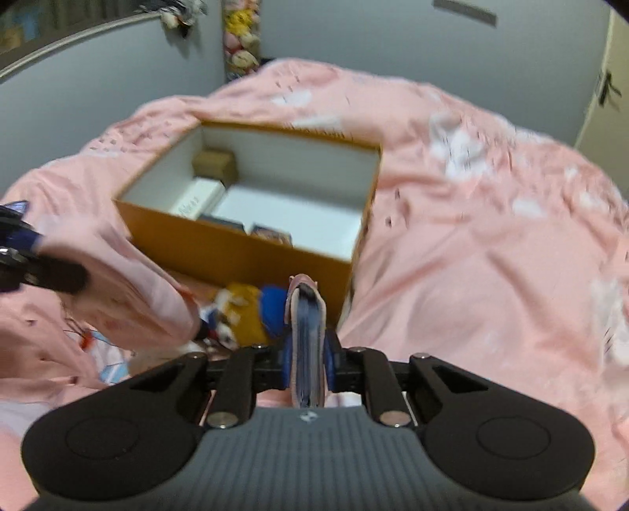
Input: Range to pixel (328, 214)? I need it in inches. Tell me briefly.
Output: The distance between the lens and pixel (328, 214) is 17.5 inches.
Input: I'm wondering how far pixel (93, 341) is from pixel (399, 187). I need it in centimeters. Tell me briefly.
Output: The actual distance between pixel (399, 187) and pixel (93, 341) is close to 51.2 centimeters.
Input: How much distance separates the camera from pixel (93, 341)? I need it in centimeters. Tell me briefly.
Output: The z-distance from the camera to pixel (93, 341) is 27.6 centimeters.
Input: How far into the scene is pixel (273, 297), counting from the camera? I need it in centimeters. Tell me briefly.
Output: Along the camera's viewing axis, pixel (273, 297) is 25.0 centimeters out.
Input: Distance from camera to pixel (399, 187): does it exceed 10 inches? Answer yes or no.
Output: Yes
